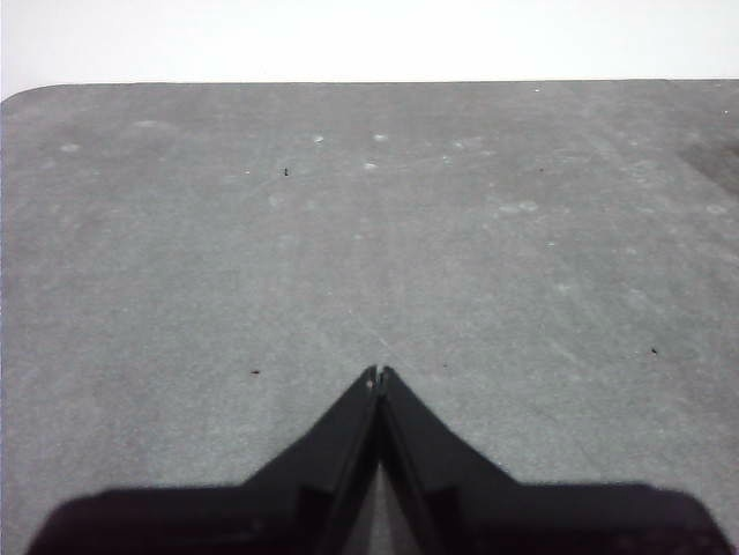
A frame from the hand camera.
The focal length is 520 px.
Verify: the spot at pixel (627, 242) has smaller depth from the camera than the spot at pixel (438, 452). No
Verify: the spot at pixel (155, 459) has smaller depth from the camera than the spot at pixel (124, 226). Yes
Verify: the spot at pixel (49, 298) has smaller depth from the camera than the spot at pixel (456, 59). Yes
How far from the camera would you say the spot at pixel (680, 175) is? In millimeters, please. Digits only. 478
